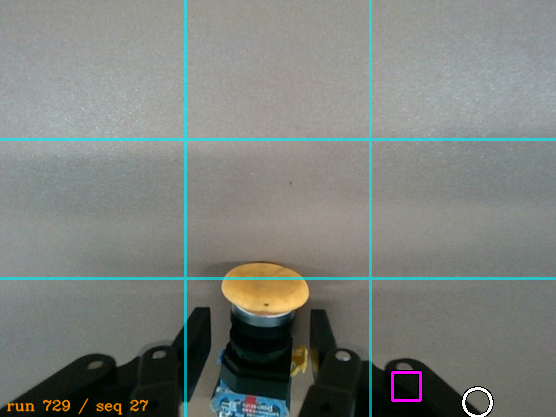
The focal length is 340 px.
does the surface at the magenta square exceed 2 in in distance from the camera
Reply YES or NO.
YES.

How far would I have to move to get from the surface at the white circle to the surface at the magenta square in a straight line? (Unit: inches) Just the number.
4.3

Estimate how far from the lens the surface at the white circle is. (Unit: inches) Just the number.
6.9

